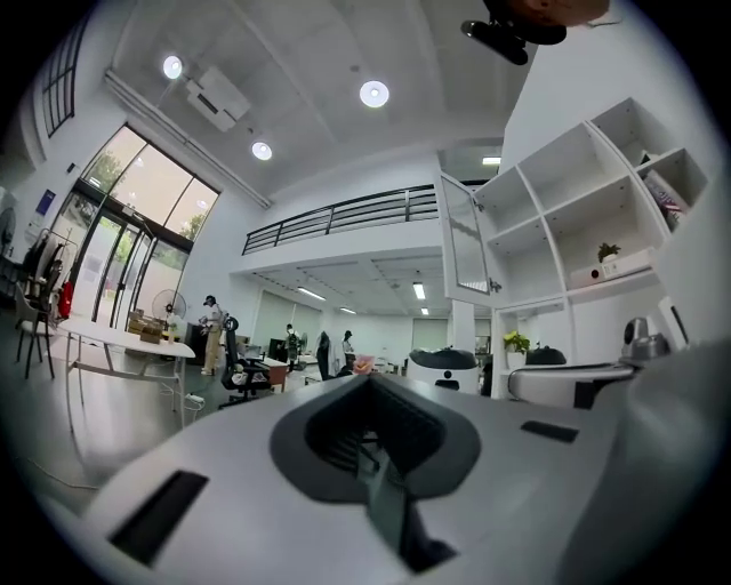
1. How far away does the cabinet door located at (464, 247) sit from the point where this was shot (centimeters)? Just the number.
63.0
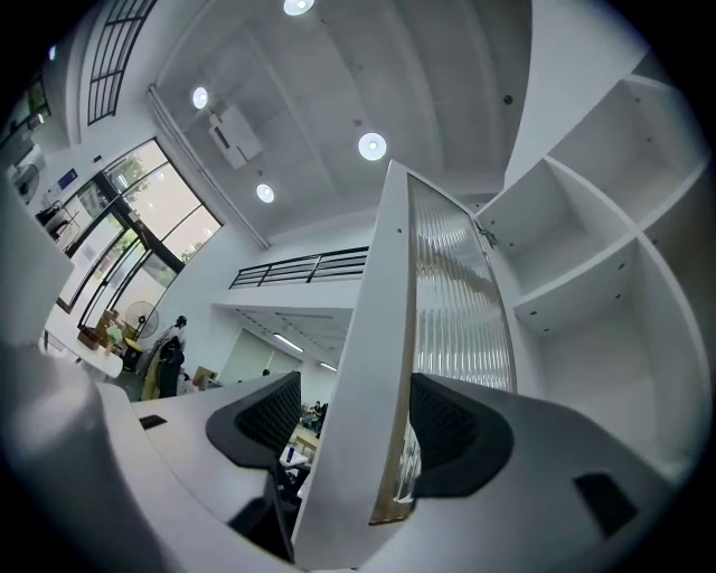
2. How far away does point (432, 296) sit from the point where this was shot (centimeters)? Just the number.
18.3
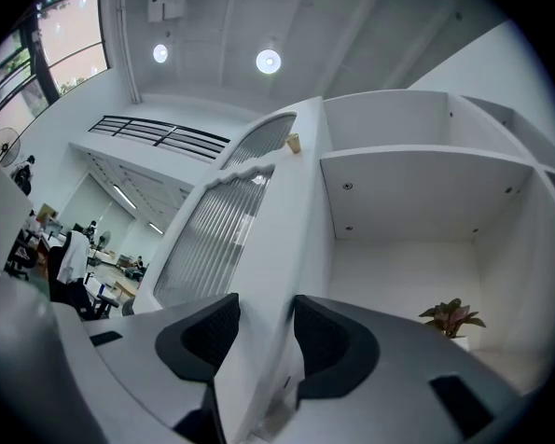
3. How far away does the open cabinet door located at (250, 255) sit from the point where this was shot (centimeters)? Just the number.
12.8
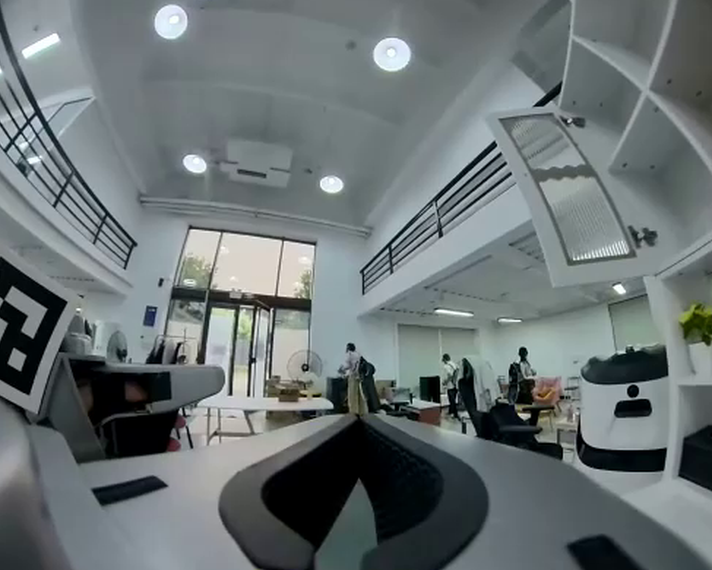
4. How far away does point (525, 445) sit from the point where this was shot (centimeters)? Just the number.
100.9
